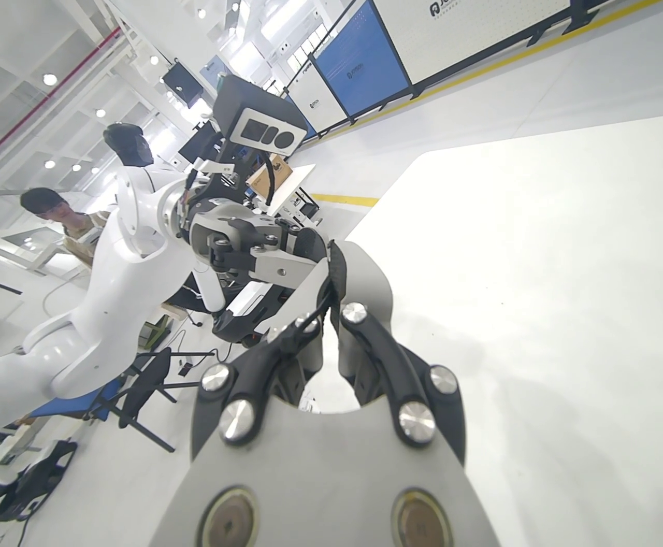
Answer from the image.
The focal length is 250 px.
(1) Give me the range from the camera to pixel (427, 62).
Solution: 2.32 meters
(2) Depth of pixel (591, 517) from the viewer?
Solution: 0.16 meters
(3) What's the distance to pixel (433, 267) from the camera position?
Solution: 0.38 meters
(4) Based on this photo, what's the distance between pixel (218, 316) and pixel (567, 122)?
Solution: 2.42 meters
